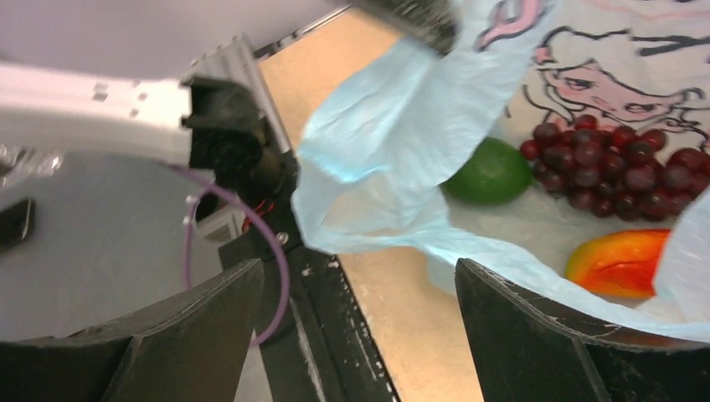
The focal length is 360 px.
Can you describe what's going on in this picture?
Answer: A gripper's dark fingers reach over a tabletop where crumpled light blue material lies near dark red grapes, a green rounded item and a red-orange item, with a white and black mechanical arm and a purple cable on the left.
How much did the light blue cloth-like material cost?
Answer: The photo doesn't show what the light blue material cost, so I can't tell.
distance gripper fingertips→the grapes @ (619, 172)?
Answer: Measured at the fingertips, my distance to the grapes @ (619, 172) is 27.5 centimeters.
Is 10 centimeters more than the distance from the fingertips to the green round fruit @ (490, 172)? Yes or no?
Answer: No
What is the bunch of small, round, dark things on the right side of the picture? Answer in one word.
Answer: Grapes
Moving forward 20 centimeters along where it's aimed, does the hand stay short of the red-orange fruit @ (619, 264)? Yes or no?
Answer: No
